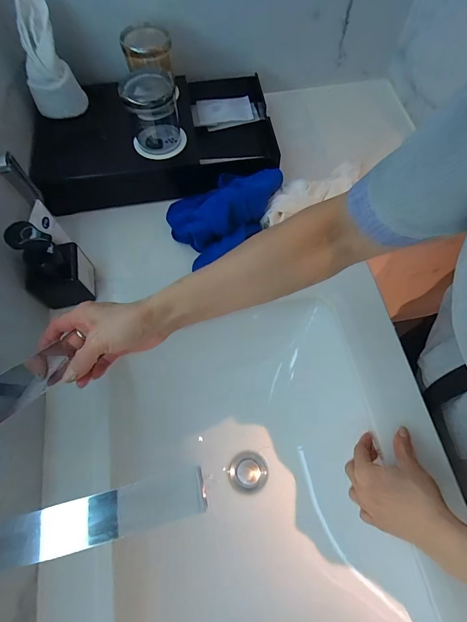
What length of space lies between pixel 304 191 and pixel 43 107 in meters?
0.45

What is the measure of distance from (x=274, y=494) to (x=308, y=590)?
124 millimetres

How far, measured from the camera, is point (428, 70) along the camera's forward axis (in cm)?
59.3

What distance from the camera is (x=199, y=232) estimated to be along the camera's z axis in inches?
18.84

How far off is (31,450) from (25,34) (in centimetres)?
57.3

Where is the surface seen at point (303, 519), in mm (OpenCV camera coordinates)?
(109, 322, 495)

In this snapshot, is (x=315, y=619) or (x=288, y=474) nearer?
(x=315, y=619)

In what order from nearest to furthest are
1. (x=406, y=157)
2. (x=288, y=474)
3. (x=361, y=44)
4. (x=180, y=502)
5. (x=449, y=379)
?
(x=406, y=157) < (x=180, y=502) < (x=449, y=379) < (x=288, y=474) < (x=361, y=44)

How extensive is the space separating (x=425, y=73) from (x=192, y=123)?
0.45 meters

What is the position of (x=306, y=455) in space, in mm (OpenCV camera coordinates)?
(123, 241, 535)

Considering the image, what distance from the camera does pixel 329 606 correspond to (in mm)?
416

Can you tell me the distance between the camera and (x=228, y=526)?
1.635ft

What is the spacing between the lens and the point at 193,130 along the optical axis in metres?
0.62

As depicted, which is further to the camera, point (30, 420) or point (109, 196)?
point (109, 196)

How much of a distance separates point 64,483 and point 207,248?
0.37m

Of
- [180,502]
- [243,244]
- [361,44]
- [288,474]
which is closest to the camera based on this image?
[180,502]

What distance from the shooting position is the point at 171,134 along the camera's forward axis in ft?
1.77

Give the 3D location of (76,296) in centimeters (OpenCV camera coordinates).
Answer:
(-22.3, -2.2, 47.1)

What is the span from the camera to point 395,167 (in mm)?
246

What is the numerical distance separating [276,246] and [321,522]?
16.99 inches

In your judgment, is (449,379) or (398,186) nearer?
(398,186)

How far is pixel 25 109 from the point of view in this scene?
0.50 metres

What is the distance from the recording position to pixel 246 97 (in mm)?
657
